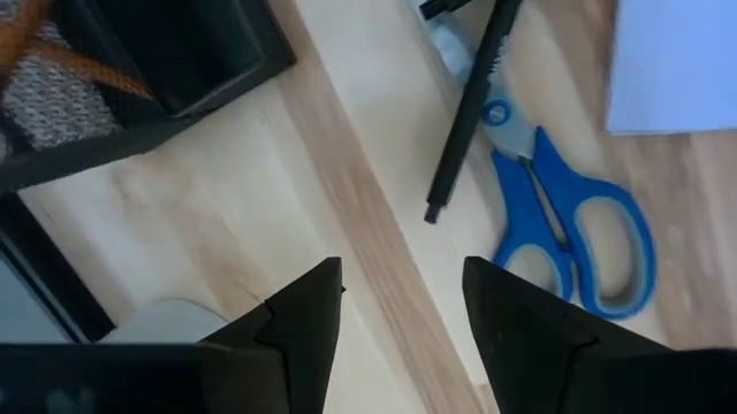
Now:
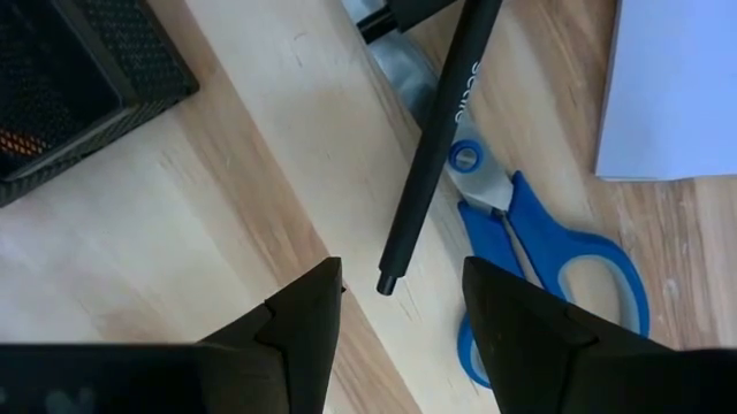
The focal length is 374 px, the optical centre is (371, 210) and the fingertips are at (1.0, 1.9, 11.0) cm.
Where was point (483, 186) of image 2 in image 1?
[511, 137]
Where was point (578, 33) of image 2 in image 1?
[590, 20]
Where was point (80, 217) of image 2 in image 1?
[194, 166]
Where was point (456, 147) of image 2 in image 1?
[490, 105]
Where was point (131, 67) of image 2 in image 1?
[260, 37]
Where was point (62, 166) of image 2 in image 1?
[192, 119]
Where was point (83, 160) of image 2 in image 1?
[205, 117]
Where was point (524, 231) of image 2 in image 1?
[545, 175]
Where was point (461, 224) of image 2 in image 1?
[493, 171]
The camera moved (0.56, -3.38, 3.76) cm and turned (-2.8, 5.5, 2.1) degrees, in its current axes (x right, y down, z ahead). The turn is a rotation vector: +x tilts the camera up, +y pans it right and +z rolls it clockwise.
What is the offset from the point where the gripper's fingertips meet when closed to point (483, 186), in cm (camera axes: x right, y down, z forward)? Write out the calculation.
In image 1: (511, 137)
Lens distortion: small
Corrected for the turn = (511, 137) rotated by (2.8, -5.5, -2.1) degrees = (470, 116)
Parallax in y = 116 - 186 = -70 px
Pixels from centre = 116 - 210 = -94 px
Depth = (focal length × move down - pixels from centre × move ahead) / parallax = (374 × (-3.38) - (-94) × 3.76) / (-70) = (-1264.12 - (-353.44)) / (-70) = -910.68 / (-70) = 13.0 cm
Right of the camera = (x - centre x) × depth / focal length = (483 - 371) × 13.0 / 374 = 3.9 cm
Down from the camera = (y - centre y) × depth / focal length = (186 - 210) × 13.0 / 374 = -0.8 cm
From the fingertips = (right, down, depth) - fingertips = (3.9, -0.8, 13.0) - (1.0, 1.9, 11.0) = (2.9, -2.7, 2.0) cm
Between the fingers? no
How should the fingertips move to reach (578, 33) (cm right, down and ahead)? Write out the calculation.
In image 1: (590, 20)
Lens distortion: small
Corrected for the turn = (590, 20) rotated by (2.8, -5.5, -2.1) degrees = (542, -1)
Parallax in x = 542 - 578 = -36 px
Pixels from centre = 542 - 371 = 171 px
Depth = (focal length × move right - pixels from centre × move ahead) / parallax = (374 × 0.56 - 171 × 3.76) / (-36) = (209.44 - 642.96) / (-36) = -433.52 / (-36) = 12.0 cm
Right of the camera = (x - centre x) × depth / focal length = (578 - 371) × 12.0 / 374 = 6.6 cm
Down from the camera = (y - centre y) × depth / focal length = (33 - 210) × 12.0 / 374 = -5.7 cm
From the fingertips = (right, down, depth) - fingertips = (6.6, -5.7, 12.0) - (1.0, 1.9, 11.0) = (5.6, -7.6, 1.0) cm
Between the fingers? no
